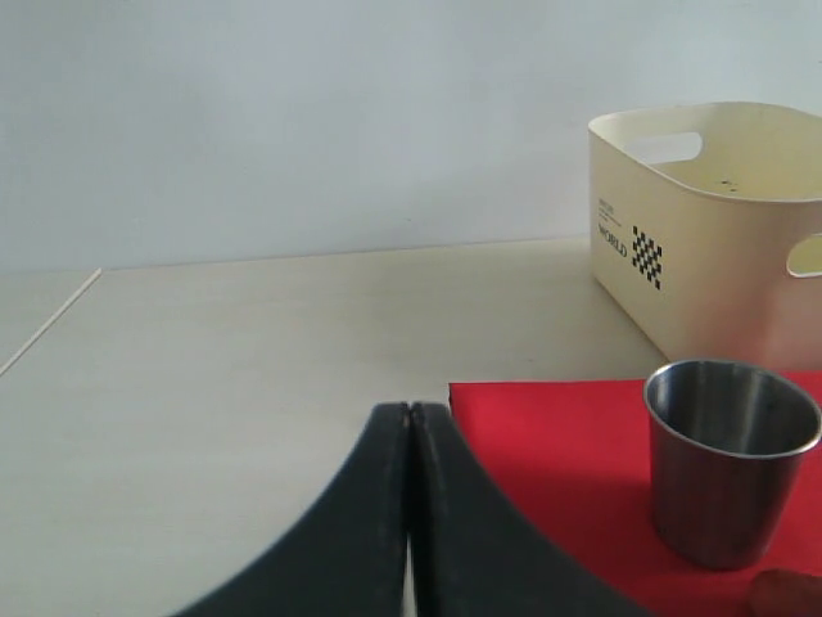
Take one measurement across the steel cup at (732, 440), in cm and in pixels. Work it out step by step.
Actual size: about 9.9 cm
Edge pixels: (732, 361), (732, 570)
Size in pixels = 570 - 361 = 209 px
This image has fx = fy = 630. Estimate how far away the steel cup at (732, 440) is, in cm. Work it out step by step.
Depth = focal length * actual size / size in pixels = 630 * 9.9 / 209 = 29.8 cm
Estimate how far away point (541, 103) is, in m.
0.613
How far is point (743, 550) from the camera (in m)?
0.298
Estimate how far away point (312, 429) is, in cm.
43.3
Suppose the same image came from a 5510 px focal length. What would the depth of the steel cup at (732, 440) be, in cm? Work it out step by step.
Depth = focal length * actual size / size in pixels = 5510 * 9.9 / 209 = 261.0 cm
